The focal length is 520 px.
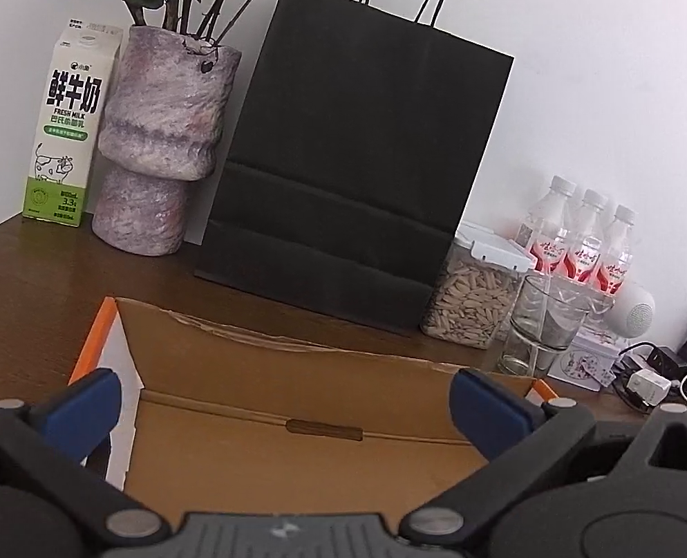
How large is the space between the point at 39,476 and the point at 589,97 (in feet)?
2.398

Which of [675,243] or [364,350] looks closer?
[364,350]

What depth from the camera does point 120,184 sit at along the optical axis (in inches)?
20.07

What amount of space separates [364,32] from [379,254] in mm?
233

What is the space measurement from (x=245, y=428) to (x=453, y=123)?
0.360 metres

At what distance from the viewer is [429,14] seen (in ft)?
1.862

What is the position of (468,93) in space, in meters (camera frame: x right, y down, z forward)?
(0.133, -0.188, 0.498)

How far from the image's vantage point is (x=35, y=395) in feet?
0.929

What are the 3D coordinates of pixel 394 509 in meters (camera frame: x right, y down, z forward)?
(0.036, 0.149, 0.312)

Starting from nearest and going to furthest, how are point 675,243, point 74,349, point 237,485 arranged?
point 237,485 < point 74,349 < point 675,243

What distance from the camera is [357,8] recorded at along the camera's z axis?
0.474 metres

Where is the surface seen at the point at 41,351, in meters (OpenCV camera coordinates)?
(-0.215, 0.056, 0.324)

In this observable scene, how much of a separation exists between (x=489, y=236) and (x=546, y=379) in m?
0.191

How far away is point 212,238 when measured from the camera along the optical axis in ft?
1.729

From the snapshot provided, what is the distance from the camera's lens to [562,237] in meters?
0.640

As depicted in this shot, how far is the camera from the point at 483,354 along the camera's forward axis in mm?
605

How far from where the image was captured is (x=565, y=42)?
23.33 inches

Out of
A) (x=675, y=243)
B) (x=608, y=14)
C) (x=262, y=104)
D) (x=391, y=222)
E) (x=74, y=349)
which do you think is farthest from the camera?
(x=675, y=243)

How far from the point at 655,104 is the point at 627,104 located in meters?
0.056

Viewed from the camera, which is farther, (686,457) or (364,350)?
(364,350)

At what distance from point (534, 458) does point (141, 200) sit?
0.513 m

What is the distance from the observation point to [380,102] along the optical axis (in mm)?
502
